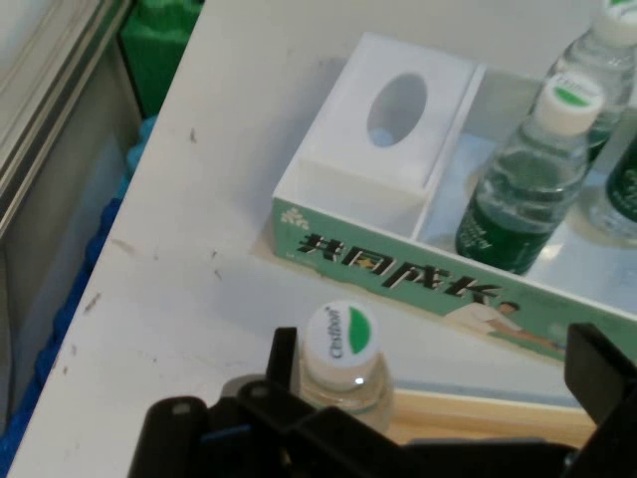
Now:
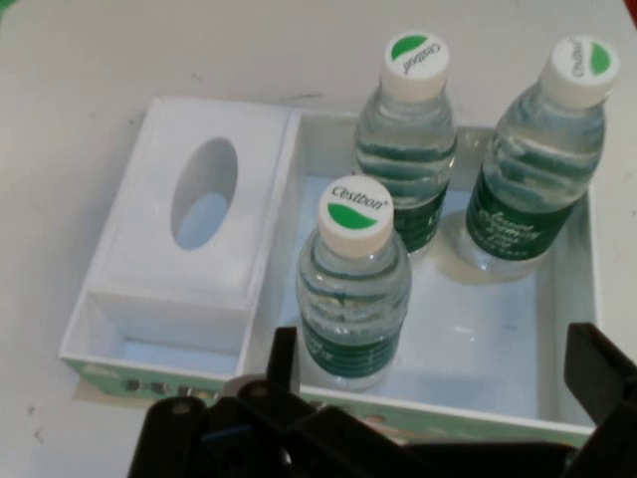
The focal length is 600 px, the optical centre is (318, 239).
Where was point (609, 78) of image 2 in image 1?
out of view
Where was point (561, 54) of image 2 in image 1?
out of view
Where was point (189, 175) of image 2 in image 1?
[380, 100]
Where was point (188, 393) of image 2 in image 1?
[355, 258]
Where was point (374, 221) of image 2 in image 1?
[588, 104]
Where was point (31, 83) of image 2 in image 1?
[242, 18]
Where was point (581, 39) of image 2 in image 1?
out of view
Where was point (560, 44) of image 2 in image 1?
out of view
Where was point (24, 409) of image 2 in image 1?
[208, 251]
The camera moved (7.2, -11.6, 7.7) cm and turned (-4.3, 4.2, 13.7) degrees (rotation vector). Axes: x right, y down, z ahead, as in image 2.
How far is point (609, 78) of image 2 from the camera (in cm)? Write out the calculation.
Same point in image 1: out of view, so can't triangulate
Estimated depth ≈ 27.8 cm
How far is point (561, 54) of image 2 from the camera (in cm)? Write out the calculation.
Same point in image 1: out of view, so can't triangulate
Estimated depth ≈ 28.7 cm
